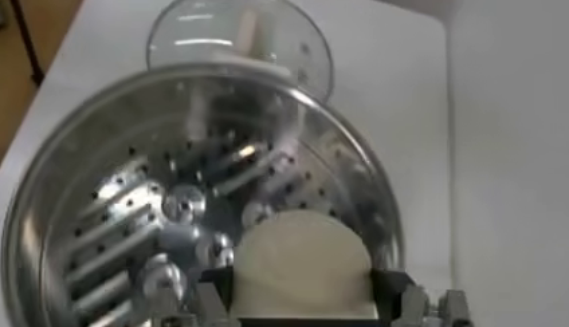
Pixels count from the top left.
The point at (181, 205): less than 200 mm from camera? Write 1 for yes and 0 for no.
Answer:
0
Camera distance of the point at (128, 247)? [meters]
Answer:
0.376 m
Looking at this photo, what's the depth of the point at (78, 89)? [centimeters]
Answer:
59.6 cm
